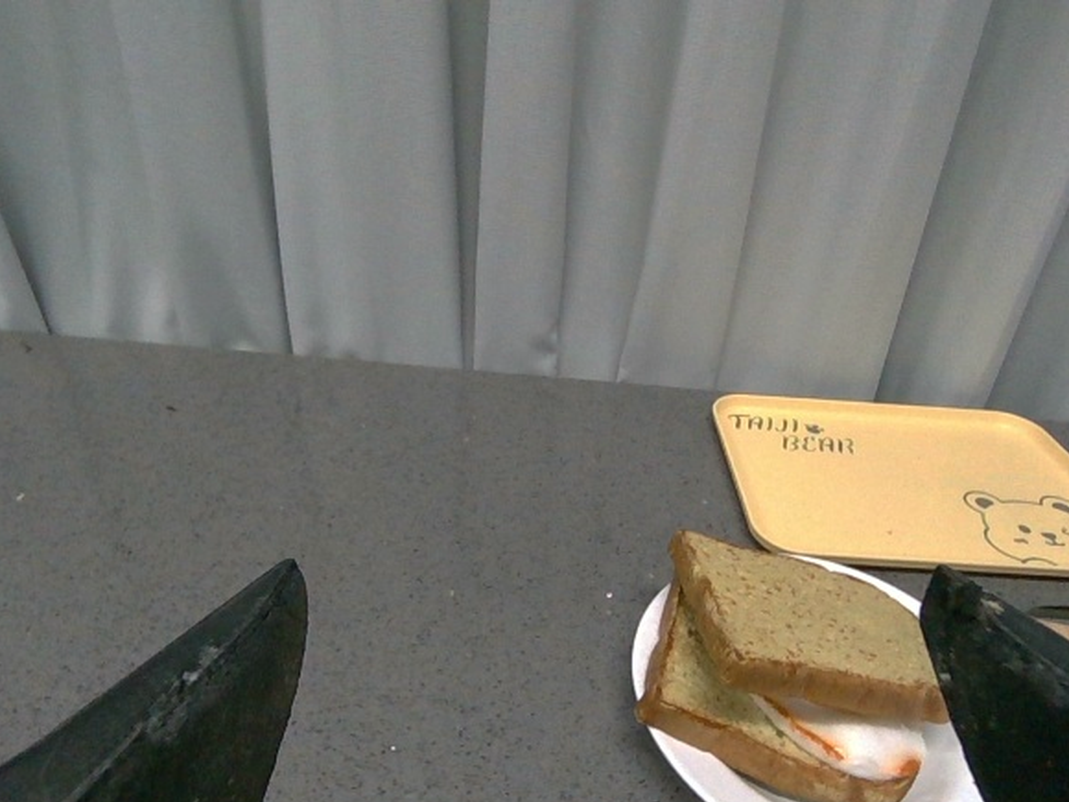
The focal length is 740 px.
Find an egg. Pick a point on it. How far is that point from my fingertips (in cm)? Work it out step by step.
Where the fingertips would meet: at (615, 586), depth ≈ 10.2 cm
Egg: at (867, 747), depth ≈ 35.1 cm
Ahead = object depth − fingertip depth = 35.1 − 10.2 = 24.9 cm
Right of the fingertips ≈ 14.6 cm
Down from the fingertips ≈ 12.3 cm
Distance = √(ahead² + right² + down²) = √(24.9² + 14.6² + 12.3²) = 31.4 cm
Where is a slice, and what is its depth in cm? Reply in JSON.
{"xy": [686, 701], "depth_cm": 35.6}
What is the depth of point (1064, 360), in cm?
71.0
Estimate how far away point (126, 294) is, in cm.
73.8
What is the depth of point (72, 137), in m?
0.66
